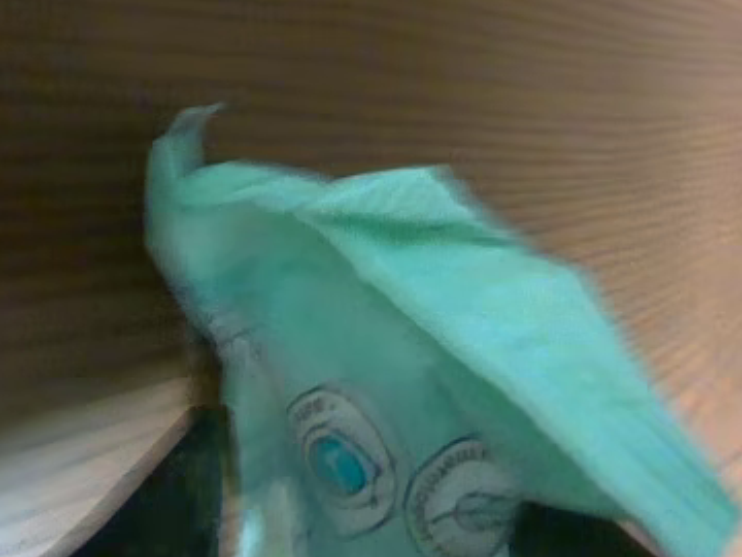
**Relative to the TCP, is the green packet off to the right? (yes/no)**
yes

